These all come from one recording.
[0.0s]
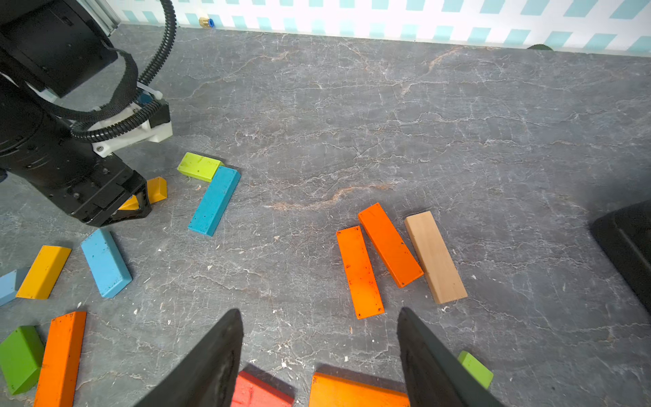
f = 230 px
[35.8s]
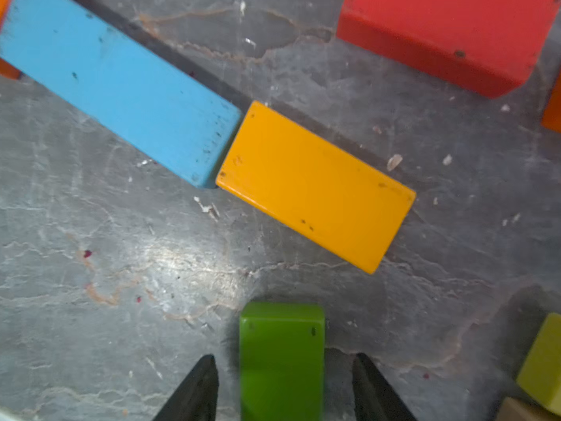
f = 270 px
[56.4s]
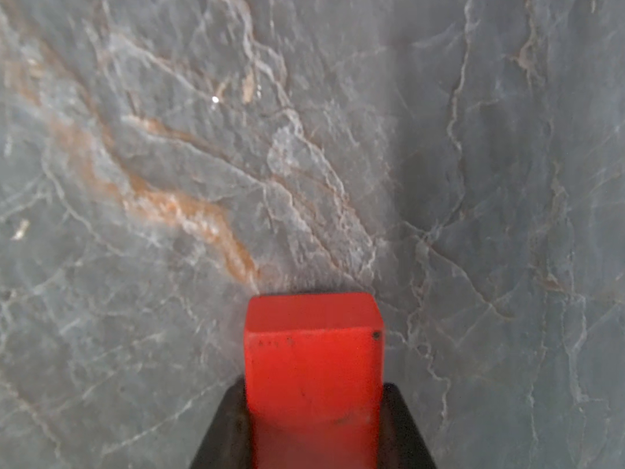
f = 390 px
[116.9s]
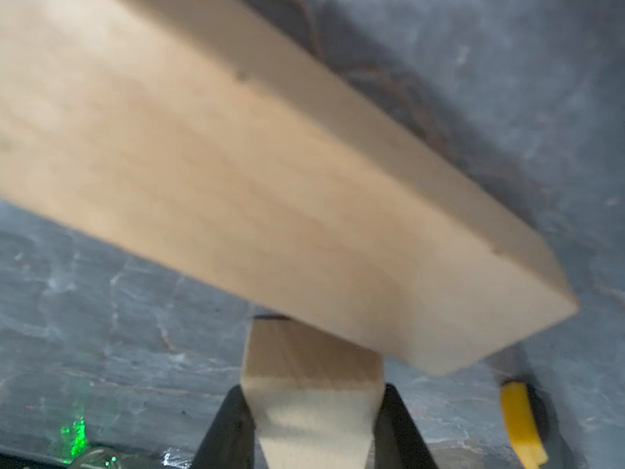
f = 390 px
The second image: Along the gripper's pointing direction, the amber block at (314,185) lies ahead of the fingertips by 2.1 cm.
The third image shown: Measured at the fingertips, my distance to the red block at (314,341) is 2.7 cm.
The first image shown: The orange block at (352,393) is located 16.6 cm from the end effector's fingertips.
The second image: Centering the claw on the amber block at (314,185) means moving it 0.9 cm to the right and 6.0 cm up.
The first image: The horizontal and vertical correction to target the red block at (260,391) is 5.7 cm to the left and 16.3 cm down.
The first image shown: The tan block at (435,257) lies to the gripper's right.
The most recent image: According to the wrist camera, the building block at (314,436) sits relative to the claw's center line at 0.4 cm down.
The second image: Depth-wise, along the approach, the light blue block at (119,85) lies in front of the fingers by 3.7 cm.
